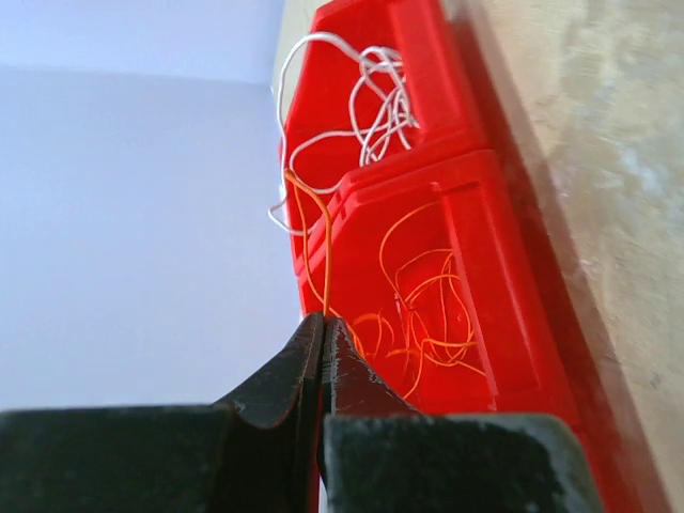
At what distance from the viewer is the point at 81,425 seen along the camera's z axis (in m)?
0.03

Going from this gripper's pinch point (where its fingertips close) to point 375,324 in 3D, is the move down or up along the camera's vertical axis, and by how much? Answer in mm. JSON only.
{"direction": "down", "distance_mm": 24}

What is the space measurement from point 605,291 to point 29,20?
83.8 cm

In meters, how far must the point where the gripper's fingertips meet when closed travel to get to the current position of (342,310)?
0.17

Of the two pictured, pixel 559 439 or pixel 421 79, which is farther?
pixel 421 79

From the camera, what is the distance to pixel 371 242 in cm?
24.3

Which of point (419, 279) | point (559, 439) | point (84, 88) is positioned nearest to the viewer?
point (559, 439)

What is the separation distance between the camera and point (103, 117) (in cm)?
69.3

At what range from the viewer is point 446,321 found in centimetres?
26.7

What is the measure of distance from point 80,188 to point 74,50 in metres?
0.24

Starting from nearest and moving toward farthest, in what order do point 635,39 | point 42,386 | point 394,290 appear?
point 635,39 < point 394,290 < point 42,386

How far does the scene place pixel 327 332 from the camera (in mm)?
126

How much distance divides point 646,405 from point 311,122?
0.27m

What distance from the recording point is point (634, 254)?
0.509ft

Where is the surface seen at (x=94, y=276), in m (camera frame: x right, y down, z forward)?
(-0.363, 0.023, 0.590)

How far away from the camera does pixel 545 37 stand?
187 millimetres

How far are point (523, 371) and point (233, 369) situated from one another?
1.641 ft

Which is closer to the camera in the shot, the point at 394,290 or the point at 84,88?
the point at 394,290

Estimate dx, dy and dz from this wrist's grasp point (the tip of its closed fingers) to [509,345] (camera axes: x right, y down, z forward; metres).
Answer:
(0.072, 0.010, 0.017)

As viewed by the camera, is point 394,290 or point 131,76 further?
point 131,76

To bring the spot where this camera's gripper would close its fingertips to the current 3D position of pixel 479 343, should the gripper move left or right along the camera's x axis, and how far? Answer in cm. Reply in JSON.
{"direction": "right", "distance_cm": 6.2}

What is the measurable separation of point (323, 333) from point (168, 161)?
2.184 ft

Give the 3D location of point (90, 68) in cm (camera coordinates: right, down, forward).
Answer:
(-45.1, -33.3, 71.8)

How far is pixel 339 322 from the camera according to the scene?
0.14 m

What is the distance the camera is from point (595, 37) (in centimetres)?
16.4

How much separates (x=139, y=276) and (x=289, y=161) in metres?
0.38

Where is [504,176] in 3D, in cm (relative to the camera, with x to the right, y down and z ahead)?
(8.1, -4.3, 21.6)
